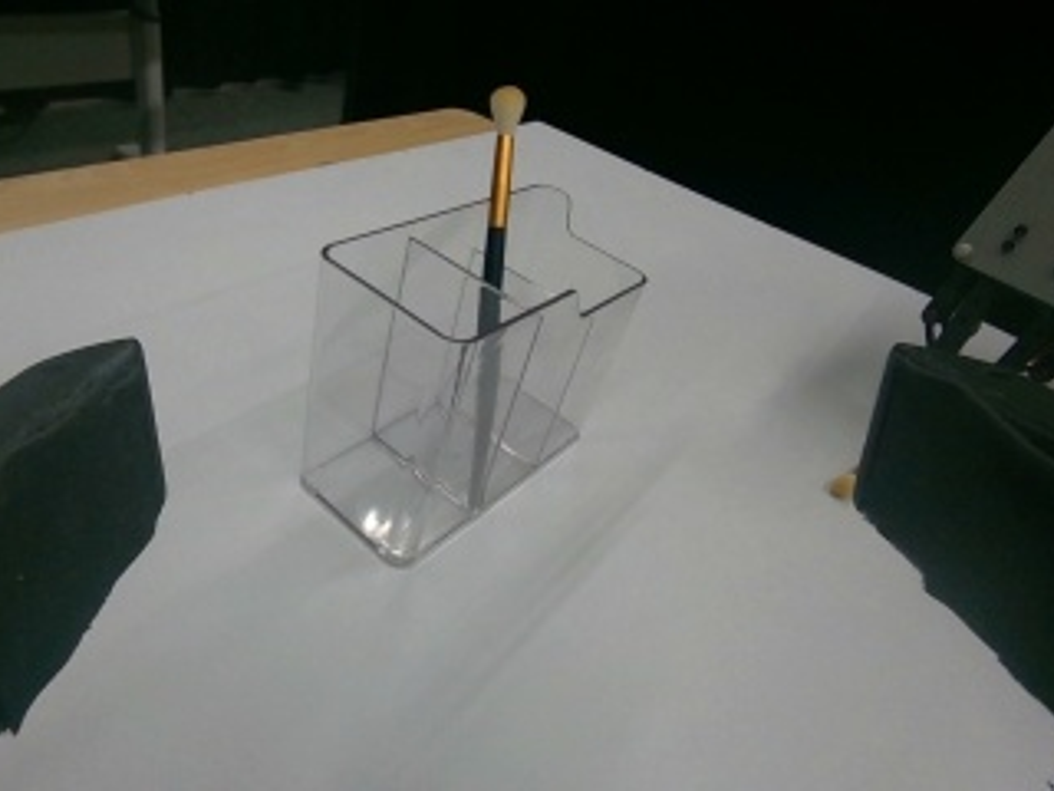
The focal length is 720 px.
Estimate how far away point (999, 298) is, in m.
0.347
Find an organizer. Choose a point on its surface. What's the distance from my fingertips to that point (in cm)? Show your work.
Where the fingertips would meet: at (489, 364), depth ≈ 10.8 cm
Organizer: at (449, 393), depth ≈ 21.0 cm
Forward = object depth - fingertip depth = 21.0 - 10.8 = 10.2 cm
Right of the fingertips ≈ -0.7 cm
Down from the fingertips ≈ 0.4 cm
Distance = √(forward² + right² + down²) = √(10.2² + (-0.7)² + 0.4²) = 10.2 cm
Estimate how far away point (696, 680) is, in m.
0.249
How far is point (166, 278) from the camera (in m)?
0.376
